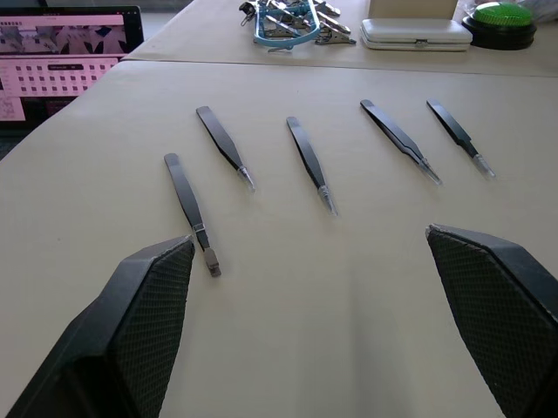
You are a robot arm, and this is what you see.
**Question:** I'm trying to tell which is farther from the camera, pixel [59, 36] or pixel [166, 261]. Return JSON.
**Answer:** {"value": "pixel [59, 36]"}

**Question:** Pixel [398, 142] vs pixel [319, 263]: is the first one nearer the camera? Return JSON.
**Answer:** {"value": false}

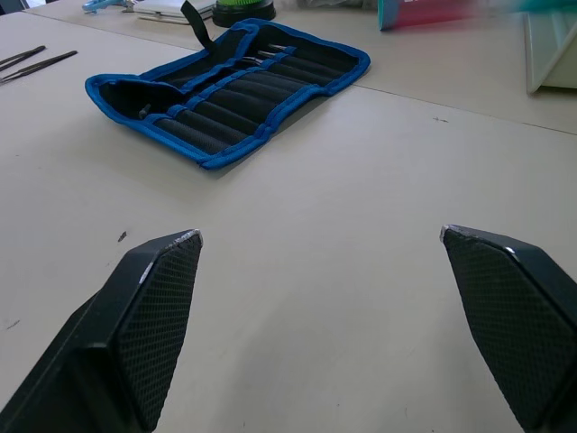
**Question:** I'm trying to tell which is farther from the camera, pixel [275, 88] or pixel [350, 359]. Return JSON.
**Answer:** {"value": "pixel [275, 88]"}

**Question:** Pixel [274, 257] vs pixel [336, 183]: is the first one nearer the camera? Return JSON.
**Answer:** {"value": true}

